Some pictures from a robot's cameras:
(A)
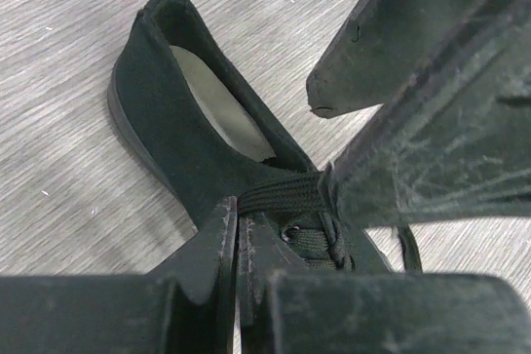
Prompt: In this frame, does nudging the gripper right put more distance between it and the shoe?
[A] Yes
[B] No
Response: A

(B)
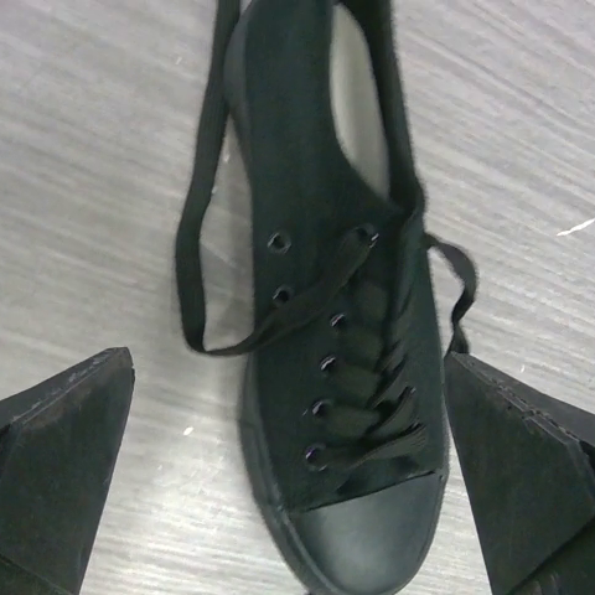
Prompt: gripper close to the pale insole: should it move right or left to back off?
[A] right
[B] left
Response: B

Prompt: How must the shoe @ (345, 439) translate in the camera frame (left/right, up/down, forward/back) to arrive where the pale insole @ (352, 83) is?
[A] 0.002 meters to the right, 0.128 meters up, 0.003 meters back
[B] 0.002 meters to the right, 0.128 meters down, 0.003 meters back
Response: A

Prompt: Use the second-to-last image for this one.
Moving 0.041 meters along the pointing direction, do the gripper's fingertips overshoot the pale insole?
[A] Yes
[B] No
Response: B

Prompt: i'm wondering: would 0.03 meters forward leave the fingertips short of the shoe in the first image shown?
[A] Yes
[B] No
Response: A

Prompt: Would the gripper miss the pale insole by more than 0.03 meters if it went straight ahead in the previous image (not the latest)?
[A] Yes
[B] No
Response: B

